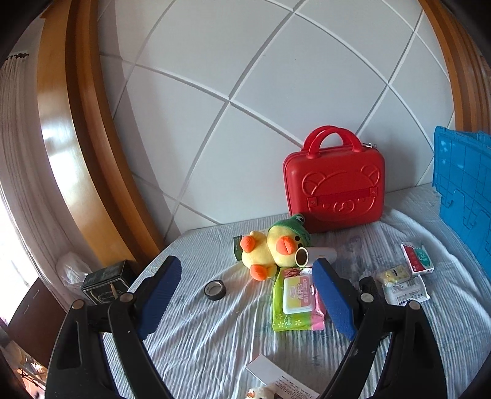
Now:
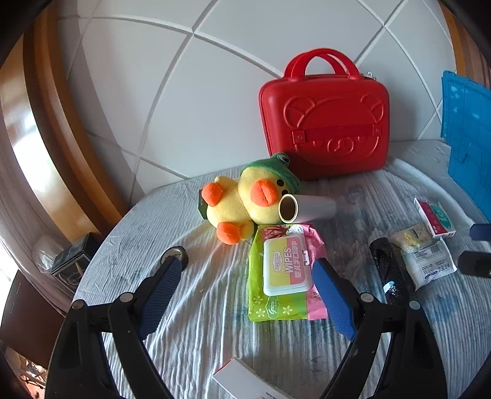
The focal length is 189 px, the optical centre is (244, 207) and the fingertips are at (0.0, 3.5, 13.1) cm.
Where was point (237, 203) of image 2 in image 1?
[265, 252]
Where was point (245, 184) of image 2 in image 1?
[272, 238]
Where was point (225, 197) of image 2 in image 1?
[257, 247]
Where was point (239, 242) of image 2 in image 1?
[266, 279]
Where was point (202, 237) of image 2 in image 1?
[237, 273]
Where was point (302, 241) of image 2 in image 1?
[310, 279]
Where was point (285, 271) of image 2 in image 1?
[298, 298]
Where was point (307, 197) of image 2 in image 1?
[315, 249]
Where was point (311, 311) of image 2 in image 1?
[314, 324]
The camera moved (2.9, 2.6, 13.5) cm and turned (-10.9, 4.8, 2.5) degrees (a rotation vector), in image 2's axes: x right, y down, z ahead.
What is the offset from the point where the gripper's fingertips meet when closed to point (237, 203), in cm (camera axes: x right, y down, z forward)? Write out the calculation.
Match in image 1: (265, 252)
Lens distortion: too large to triangulate
Depth by eye ≈ 32.5 cm
Right of the camera = (x − centre x) × depth ÷ focal length = (237 − 244) × 32.5 ÷ 189 = -1.2 cm
Down from the camera = (y − centre y) × depth ÷ focal length = (203 − 207) × 32.5 ÷ 189 = -0.7 cm
Offset = (right, down, depth) − fingertips = (-1.2, -0.7, 32.5) − (0.0, 3.5, 13.1) = (-1.2, -4.2, 19.4) cm
If I closed now, would that point be between the fingertips? no
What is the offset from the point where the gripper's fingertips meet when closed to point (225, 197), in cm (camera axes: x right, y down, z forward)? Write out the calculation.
Match in image 1: (257, 247)
Lens distortion: small
With the camera's turn undone = (257, 247) rotated by (10.9, -4.8, -2.5) degrees = (242, 210)
Disparity in x = 242 − 225 = 17 px
Pixels from centre = 242 − 244 = -2 px
Depth = (focal length × move right − pixels from centre × move ahead) ÷ disparity = (189 × 2.9 − (-2) × 13.5) ÷ 17 = (548.1 − (-27)) ÷ 17 = 575.1 ÷ 17 = 33.8 cm
Right of the camera = (x − centre x) × depth ÷ focal length = (225 − 244) × 33.8 ÷ 189 = -3.4 cm
Down from the camera = (y − centre y) × depth ÷ focal length = (197 − 207) × 33.8 ÷ 189 = -1.8 cm
Offset = (right, down, depth) − fingertips = (-3.4, -1.8, 33.8) − (0.0, 3.5, 13.1) = (-3.4, -5.3, 20.7) cm
If I closed now, would that point be between the fingertips? no
